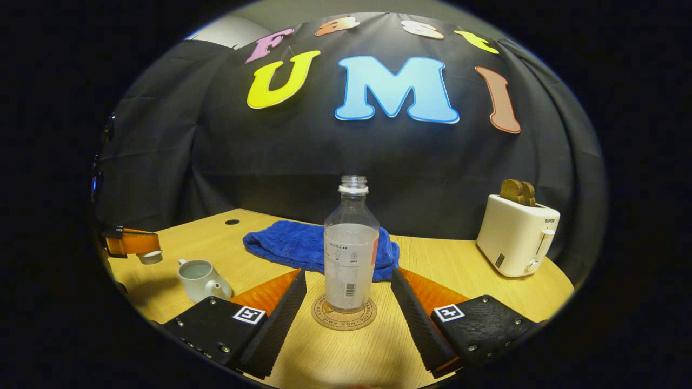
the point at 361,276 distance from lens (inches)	6.9
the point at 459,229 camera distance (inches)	17.3
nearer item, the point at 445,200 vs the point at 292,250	point at 292,250
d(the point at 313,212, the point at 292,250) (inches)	9.8
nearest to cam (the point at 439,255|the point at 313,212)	point at 439,255
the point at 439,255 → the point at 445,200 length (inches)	7.0
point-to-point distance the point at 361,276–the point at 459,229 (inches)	16.4
